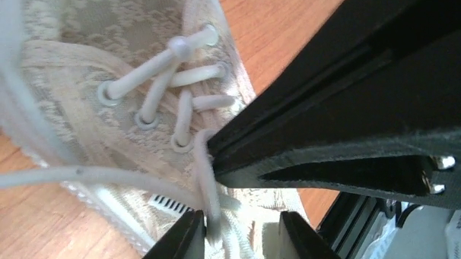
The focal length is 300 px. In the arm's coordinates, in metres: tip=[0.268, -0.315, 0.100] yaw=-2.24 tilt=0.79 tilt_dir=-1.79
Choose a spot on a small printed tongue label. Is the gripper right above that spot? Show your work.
Small printed tongue label: at (166, 204)
Where the gripper would land: (229, 222)
Error right in the image: about -0.010 m
Error up in the image: about 0.001 m
Image right, in the arm's axes = (cos(yaw), sin(yaw)) = (cos(-2.24), sin(-2.24)) = (-0.620, -0.784)
Image up, in the arm's axes = (-sin(yaw), cos(yaw)) = (0.784, -0.620)
Move = error right * image right + error up * image up = -0.010 * (-0.620, -0.784) + 0.001 * (0.784, -0.620) = (0.007, 0.007) m
New position = tip + move = (0.268, -0.315) + (0.007, 0.007) = (0.275, -0.308) m
Distance to move = sqrt(0.007^2 + 0.007^2) = 0.010 m
Lined up (within 0.02 m)? 0.010 < 0.02, so yes
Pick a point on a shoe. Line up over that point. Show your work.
Shoe: at (122, 71)
Where the gripper would land: (229, 222)
Error right in the image: about -0.020 m
Error up in the image: about 0.051 m
Image right, in the arm's axes = (cos(yaw), sin(yaw)) = (cos(-2.24), sin(-2.24)) = (-0.620, -0.784)
Image up, in the arm's axes = (-sin(yaw), cos(yaw)) = (0.784, -0.620)
Move = error right * image right + error up * image up = -0.020 * (-0.620, -0.784) + 0.051 * (0.784, -0.620) = (0.052, -0.016) m
New position = tip + move = (0.268, -0.315) + (0.052, -0.016) = (0.320, -0.331) m
Distance to move = sqrt(0.052^2 + (-0.016)^2) = 0.054 m
Lined up already (within 0.02 m)? 0.054 >= 0.02, so no
